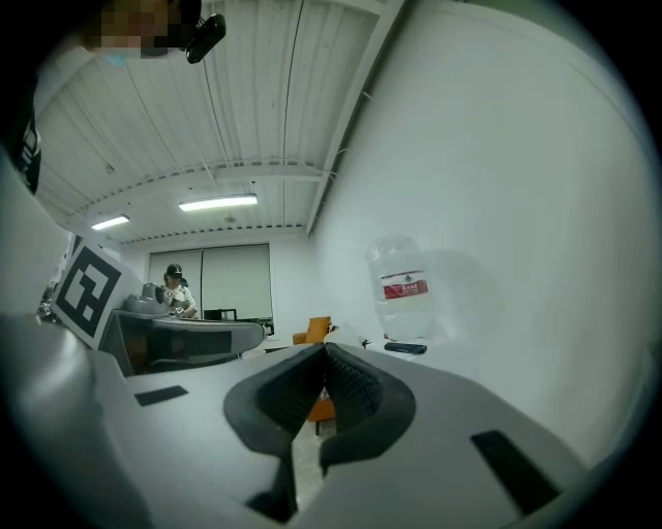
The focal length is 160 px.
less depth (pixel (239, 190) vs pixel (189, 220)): pixel (239, 190)
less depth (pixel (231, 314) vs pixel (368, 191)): pixel (368, 191)
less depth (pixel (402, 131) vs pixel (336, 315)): pixel (402, 131)
